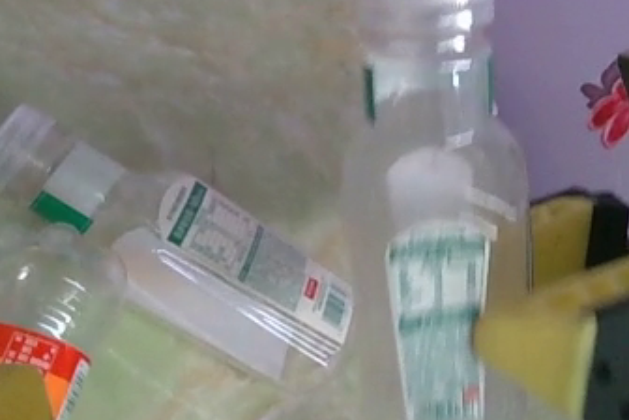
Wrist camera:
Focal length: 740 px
(1) How far does the TCP still need to travel forward to reach the level of the held bottle seen at (433, 240)?
Solution: 10.9 centimetres
(2) lateral delta fingertips to the held bottle seen at (433, 240)
Solution: 0.5 centimetres right
